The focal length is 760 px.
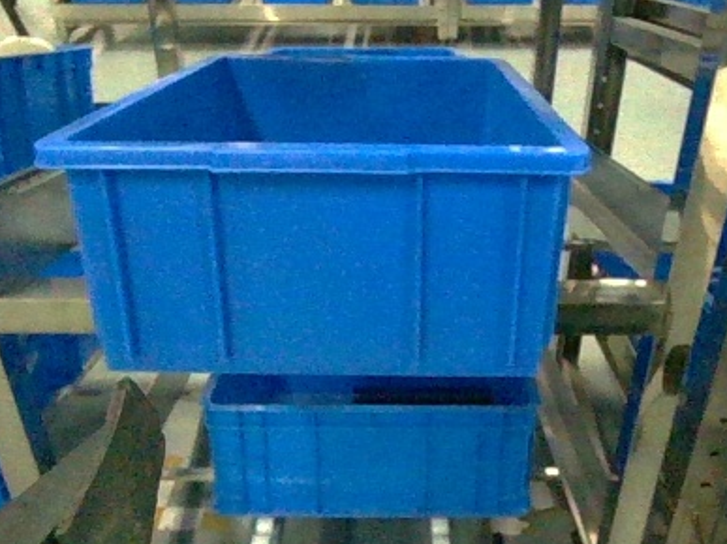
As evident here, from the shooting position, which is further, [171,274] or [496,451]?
[496,451]

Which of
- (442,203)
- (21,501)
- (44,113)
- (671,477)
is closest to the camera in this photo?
(21,501)

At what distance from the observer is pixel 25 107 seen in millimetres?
1120

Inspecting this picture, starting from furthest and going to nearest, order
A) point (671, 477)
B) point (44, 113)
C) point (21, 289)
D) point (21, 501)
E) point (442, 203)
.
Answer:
point (44, 113) → point (671, 477) → point (21, 289) → point (442, 203) → point (21, 501)

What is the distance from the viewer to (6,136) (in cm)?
107.1

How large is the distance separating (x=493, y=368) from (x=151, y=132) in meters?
0.36

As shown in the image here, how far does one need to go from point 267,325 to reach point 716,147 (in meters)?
0.39

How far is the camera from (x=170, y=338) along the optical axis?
0.54 meters

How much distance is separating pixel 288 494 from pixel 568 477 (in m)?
0.40

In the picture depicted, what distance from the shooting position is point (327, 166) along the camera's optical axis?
18.69 inches

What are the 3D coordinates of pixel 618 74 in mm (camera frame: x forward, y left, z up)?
(1245, -432, 337)

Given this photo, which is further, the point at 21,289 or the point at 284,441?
the point at 284,441

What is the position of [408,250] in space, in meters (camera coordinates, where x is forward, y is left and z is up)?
(0.507, -0.031, 0.015)

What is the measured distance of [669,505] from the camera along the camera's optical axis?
900mm

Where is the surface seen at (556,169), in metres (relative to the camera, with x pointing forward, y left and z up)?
(0.473, -0.123, 0.066)

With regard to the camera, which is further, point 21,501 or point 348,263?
point 348,263

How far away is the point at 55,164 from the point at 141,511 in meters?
0.44

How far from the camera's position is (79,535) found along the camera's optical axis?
3.14 inches

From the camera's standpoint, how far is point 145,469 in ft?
0.31

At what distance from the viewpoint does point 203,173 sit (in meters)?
0.48

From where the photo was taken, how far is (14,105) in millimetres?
1089

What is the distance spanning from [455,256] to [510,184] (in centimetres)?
6.1

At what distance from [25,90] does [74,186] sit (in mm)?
717
